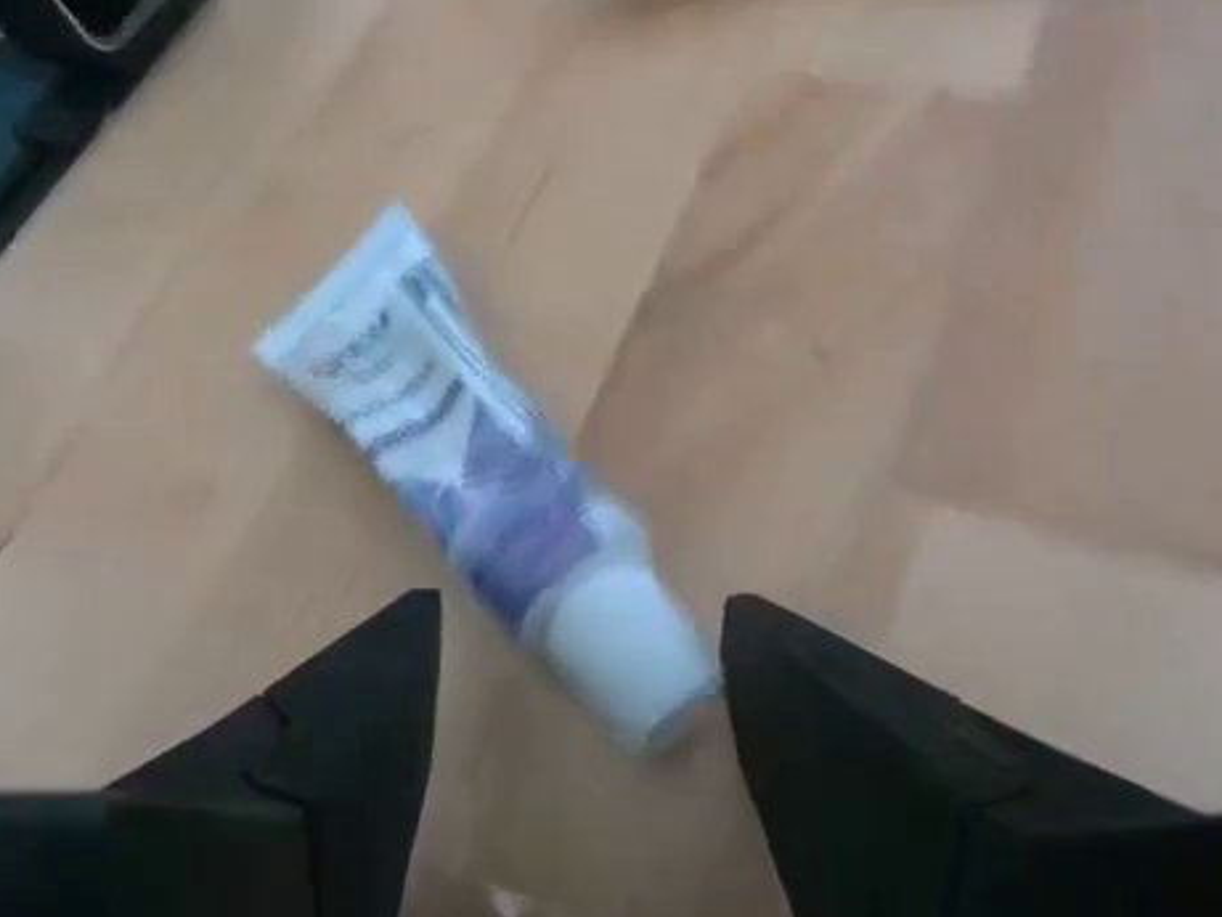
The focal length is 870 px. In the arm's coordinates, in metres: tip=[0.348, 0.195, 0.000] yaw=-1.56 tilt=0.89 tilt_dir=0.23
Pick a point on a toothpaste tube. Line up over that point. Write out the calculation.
Toothpaste tube: pixel (375, 351)
Going straight down, the gripper lands at: (603, 628)
Error right in the picture: about -0.033 m
Error up in the picture: about 0.047 m
Picture right, in the arm's axes = (cos(yaw), sin(yaw)) = (cos(-1.56), sin(-1.56)) = (0.011, -1.000)
Picture up, in the arm's axes = (-sin(yaw), cos(yaw)) = (1.000, 0.011)
Move = error right * picture right + error up * picture up = -0.033 * (0.011, -1.000) + 0.047 * (1.000, 0.011) = (0.047, 0.034) m
Target = tip + move = (0.348, 0.195) + (0.047, 0.034) = (0.395, 0.229) m
Length of the move = sqrt(0.047^2 + 0.034^2) = 0.058 m
Lined up before the move (within 0.02 m)? 0.058 >= 0.02, so no
